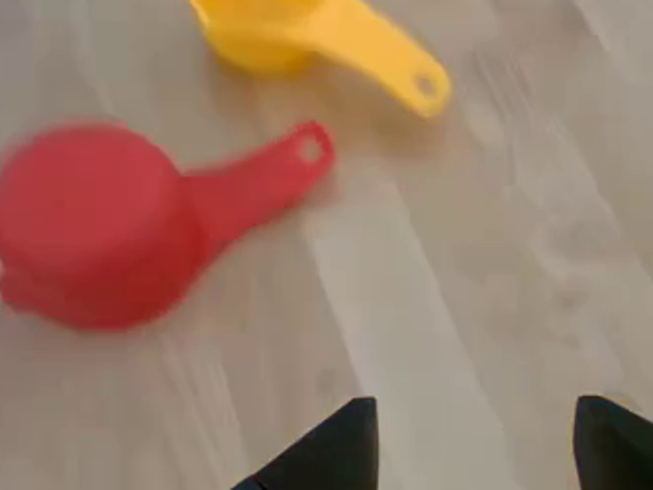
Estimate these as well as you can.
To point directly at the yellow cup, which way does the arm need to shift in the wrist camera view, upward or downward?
up
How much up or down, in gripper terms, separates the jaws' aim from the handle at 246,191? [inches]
up 0.4 inches
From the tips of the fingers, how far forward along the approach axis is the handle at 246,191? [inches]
7.0 inches
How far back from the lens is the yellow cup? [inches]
11.9 inches
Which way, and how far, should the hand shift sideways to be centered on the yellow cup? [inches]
left 2.9 inches
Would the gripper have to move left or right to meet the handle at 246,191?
left
